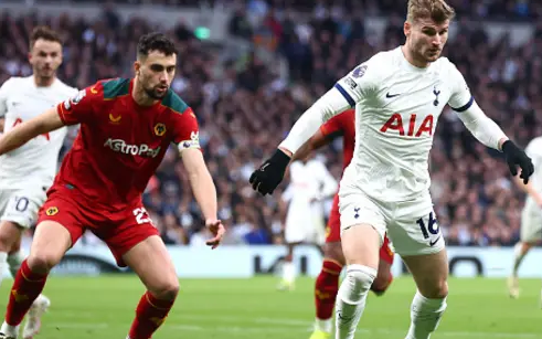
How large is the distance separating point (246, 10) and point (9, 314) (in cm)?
2981

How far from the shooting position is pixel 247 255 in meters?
28.7

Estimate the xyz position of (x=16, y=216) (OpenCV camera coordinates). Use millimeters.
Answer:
(-2353, 438, 11065)

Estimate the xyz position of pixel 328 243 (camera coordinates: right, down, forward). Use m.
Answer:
(0.54, 0.70, 11.38)

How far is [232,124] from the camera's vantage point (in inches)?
1295

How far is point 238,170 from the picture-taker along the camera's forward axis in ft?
102

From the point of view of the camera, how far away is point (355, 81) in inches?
302

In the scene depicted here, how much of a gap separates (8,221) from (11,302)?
2.20 m

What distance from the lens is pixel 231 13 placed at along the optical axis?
123 feet

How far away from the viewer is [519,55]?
3945 cm

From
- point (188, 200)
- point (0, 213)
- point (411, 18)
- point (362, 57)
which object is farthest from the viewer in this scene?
point (362, 57)

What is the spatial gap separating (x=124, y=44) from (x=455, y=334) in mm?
23069

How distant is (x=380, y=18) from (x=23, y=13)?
11.9 meters

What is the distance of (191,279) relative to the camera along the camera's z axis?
26289 millimetres

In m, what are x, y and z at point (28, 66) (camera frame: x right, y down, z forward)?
(-6.37, -2.69, 31.52)

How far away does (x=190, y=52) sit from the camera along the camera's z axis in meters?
35.4

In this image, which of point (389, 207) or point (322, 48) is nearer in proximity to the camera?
point (389, 207)

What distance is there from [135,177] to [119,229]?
400mm

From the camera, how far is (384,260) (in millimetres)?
11256

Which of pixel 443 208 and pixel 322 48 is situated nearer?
pixel 443 208

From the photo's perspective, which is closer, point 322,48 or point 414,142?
point 414,142

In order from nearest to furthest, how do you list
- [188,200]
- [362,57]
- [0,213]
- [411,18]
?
[411,18] < [0,213] < [188,200] < [362,57]

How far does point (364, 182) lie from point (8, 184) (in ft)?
15.9
